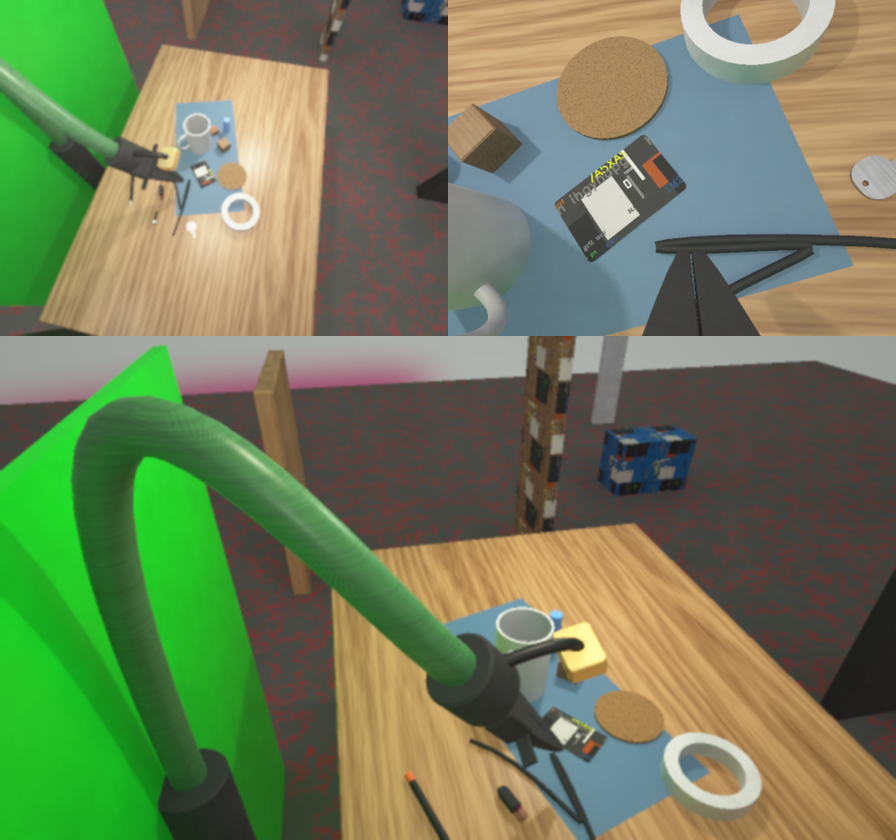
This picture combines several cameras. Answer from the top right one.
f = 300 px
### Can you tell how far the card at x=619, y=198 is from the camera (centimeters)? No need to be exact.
22 centimeters

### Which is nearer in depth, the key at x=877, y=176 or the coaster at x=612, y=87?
the key

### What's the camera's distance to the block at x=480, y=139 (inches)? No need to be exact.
8 inches

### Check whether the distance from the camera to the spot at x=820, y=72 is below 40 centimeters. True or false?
true

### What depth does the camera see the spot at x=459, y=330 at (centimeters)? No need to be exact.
21 centimeters

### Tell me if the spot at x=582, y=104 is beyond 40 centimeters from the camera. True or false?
false

